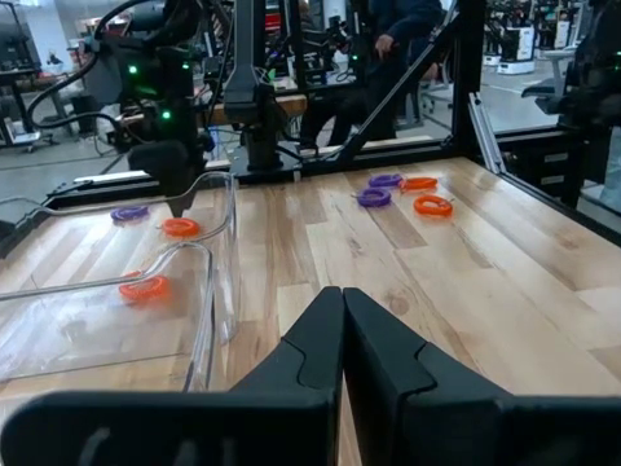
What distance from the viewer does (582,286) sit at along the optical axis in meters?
0.38

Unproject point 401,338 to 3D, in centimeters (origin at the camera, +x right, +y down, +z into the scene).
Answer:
(1.7, 1.9, 7.6)

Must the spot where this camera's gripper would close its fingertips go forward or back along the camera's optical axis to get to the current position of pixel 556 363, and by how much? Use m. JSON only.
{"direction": "forward", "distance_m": 0.187}

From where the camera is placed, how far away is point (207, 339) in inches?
13.91

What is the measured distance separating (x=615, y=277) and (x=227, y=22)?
23.40 inches

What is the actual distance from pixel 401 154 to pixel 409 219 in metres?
0.24

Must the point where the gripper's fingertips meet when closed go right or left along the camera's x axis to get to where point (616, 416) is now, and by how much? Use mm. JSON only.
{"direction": "right", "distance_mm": 16}

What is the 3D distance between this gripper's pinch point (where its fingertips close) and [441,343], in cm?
24.6

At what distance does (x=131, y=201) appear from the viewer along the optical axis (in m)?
0.73

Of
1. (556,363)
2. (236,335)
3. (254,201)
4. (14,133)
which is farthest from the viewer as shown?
(14,133)

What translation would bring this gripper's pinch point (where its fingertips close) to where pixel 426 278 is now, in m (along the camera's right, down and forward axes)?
(0.104, 0.025, 0.305)

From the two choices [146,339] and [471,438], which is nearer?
[471,438]

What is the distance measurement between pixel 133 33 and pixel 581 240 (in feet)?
1.82

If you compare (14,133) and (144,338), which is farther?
(14,133)

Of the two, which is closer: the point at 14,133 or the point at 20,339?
the point at 20,339

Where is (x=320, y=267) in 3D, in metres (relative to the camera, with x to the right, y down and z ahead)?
(0.011, 0.037, 0.456)

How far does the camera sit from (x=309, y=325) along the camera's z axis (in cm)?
8.1

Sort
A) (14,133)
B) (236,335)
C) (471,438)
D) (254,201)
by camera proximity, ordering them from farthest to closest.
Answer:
(14,133) → (254,201) → (236,335) → (471,438)

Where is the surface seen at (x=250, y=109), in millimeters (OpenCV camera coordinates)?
(-93, -191, 648)

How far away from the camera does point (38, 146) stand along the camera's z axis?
4146 mm

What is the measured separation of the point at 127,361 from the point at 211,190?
423 millimetres

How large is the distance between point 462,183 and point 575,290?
0.974ft

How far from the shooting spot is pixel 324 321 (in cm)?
8.3

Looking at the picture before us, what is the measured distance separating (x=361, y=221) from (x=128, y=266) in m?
0.30

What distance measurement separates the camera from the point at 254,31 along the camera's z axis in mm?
642

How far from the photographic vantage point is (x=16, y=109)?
391.6 centimetres

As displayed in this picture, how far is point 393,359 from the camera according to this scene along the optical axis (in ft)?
0.23
